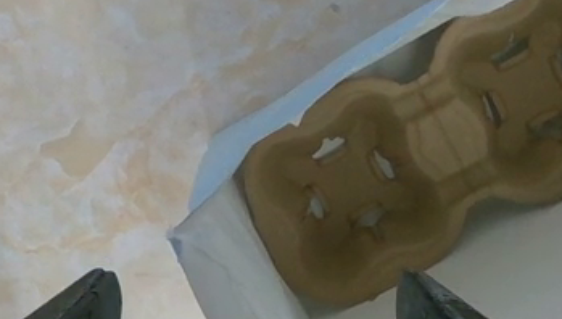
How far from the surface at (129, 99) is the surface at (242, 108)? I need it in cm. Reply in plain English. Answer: A string stretched from the surface at (242, 108) to the surface at (129, 99) would measure 6.4 centimetres.
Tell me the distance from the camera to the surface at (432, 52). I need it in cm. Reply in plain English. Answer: Seen from the camera, the surface at (432, 52) lies at a depth of 38.6 centimetres.
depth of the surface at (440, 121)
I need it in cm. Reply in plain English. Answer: Measured from the camera, the surface at (440, 121) is 35.2 centimetres away.
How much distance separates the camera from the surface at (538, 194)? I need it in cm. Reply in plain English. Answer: The surface at (538, 194) sits 35.2 centimetres from the camera.
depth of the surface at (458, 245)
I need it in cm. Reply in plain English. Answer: The picture puts the surface at (458, 245) at a depth of 36.4 centimetres.
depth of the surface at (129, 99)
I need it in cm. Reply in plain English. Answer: The distance between the lens and the surface at (129, 99) is 39.5 centimetres.
